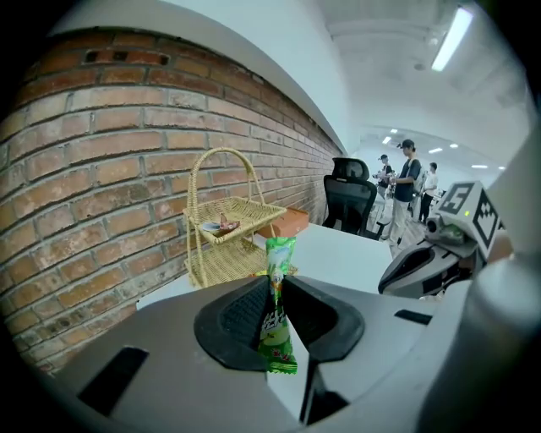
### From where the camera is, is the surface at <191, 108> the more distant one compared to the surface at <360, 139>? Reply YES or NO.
NO.

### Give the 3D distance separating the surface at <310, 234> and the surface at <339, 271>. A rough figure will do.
Roughly 25 cm.

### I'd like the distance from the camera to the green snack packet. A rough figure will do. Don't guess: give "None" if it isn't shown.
Roughly 11 cm.

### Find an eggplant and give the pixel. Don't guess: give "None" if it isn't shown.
None

